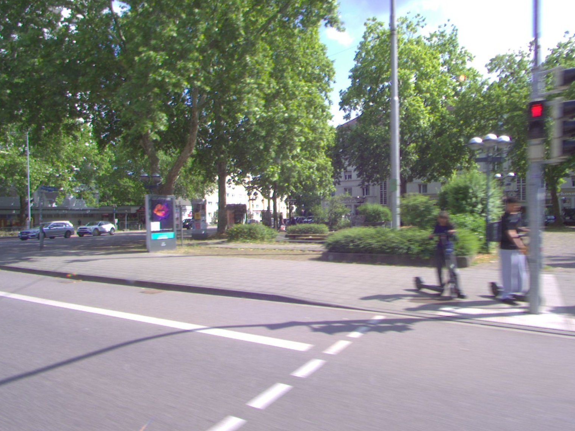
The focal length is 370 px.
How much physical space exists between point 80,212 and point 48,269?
64.5 metres

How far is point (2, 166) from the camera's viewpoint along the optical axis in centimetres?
4183

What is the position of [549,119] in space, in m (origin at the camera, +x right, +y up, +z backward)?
(3.81, 1.34, -5.13)

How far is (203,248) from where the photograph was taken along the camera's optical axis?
18727mm

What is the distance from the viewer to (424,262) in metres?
10.4

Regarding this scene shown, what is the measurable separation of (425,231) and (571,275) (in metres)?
4.34

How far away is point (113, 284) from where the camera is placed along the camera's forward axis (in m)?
10.1

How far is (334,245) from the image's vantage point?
12.1 m

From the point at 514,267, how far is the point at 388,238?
211 inches

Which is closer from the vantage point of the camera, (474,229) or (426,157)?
(474,229)

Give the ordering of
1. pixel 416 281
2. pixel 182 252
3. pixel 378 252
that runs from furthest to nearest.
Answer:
1. pixel 182 252
2. pixel 378 252
3. pixel 416 281

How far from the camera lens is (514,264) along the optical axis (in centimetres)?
604

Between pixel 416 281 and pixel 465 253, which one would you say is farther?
pixel 465 253

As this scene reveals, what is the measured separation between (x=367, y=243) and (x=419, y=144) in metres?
35.3

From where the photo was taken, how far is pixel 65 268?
12.5 m

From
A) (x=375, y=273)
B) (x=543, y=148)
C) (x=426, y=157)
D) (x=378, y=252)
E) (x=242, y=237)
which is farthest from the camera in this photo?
(x=426, y=157)

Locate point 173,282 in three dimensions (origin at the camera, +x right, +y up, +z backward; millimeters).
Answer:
(-2760, -1579, -9360)

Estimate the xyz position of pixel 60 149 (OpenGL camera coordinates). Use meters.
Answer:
(-27.54, 7.68, -48.13)

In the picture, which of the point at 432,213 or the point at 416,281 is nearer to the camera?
the point at 416,281

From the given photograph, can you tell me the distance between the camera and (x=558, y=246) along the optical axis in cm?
1414

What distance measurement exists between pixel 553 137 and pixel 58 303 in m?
9.39

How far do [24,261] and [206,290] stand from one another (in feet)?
34.3

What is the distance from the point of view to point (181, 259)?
1368 cm
